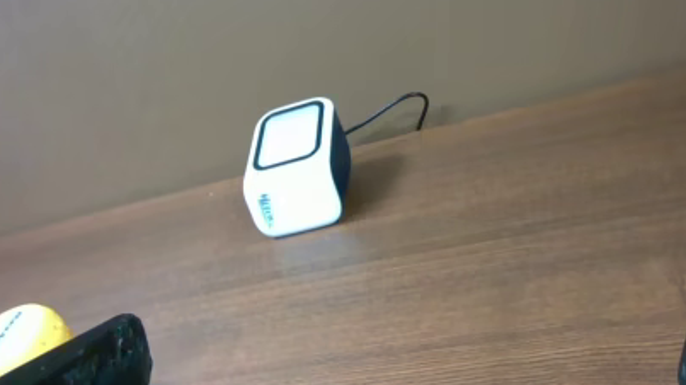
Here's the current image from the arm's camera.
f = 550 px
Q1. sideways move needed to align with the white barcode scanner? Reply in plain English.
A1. I need to move sideways to line up with the white barcode scanner, and the move is 10.8 cm left.

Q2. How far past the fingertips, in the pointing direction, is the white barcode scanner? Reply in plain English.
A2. Projected onto the approach axis, the distance from the fingertips to the white barcode scanner comes to 38.5 cm.

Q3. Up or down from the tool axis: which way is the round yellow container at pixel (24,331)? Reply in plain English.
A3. To aim directly at the round yellow container at pixel (24,331), the end effector must shift, in its own frame, down.

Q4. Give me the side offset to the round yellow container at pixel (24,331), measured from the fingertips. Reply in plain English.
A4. In the left-right direction, the round yellow container at pixel (24,331) is displaced from the claw by 24.2 cm left.

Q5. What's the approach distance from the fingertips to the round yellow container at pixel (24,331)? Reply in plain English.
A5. Along where the gripper points, the separation between its tips and the round yellow container at pixel (24,331) is 18.4 cm.

